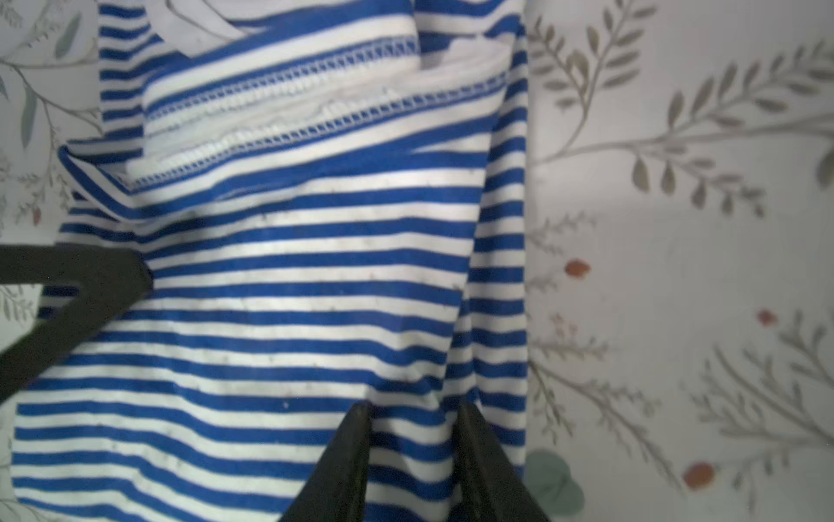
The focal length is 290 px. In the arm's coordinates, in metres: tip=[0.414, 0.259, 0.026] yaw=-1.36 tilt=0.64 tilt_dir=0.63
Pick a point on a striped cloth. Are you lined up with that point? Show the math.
Striped cloth: at (302, 167)
Going straight down, the gripper lands at: (415, 422)
Gap right in the picture ≈ -0.034 m
Gap up in the picture ≈ 0.078 m
Picture right, in the arm's axes = (cos(yaw), sin(yaw)) = (cos(-1.36), sin(-1.36)) = (0.209, -0.978)
Picture up, in the arm's axes = (-sin(yaw), cos(yaw)) = (0.978, 0.209)
Move = gap right · picture right + gap up · picture up = -0.034 · (0.209, -0.978) + 0.078 · (0.978, 0.209) = (0.069, 0.050) m
Goal = tip + move = (0.414, 0.259) + (0.069, 0.050) = (0.483, 0.309) m
Distance to move = √(0.069² + 0.050²) = 0.085 m
Lined up (within 0.02 m)? 0.085 ≥ 0.02, so no
